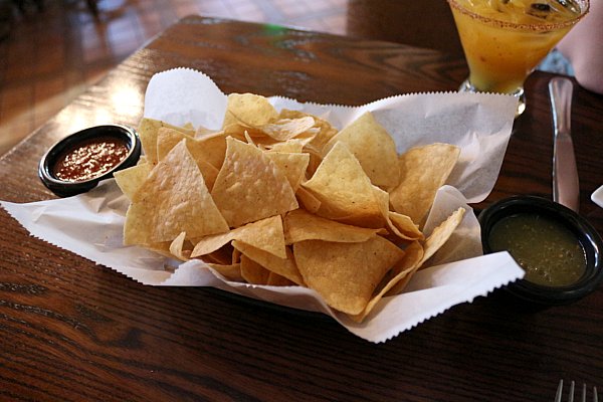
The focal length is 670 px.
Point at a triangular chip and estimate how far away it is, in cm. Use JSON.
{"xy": [346, 269], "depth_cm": 41.9}
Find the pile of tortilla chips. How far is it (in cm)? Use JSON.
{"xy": [289, 202], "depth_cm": 43.3}
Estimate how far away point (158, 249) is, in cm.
44.0
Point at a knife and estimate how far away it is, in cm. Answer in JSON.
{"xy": [563, 145], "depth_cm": 54.2}
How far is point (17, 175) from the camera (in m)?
0.526
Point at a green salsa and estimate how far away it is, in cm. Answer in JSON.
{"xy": [540, 248], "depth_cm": 43.0}
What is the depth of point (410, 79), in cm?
62.1
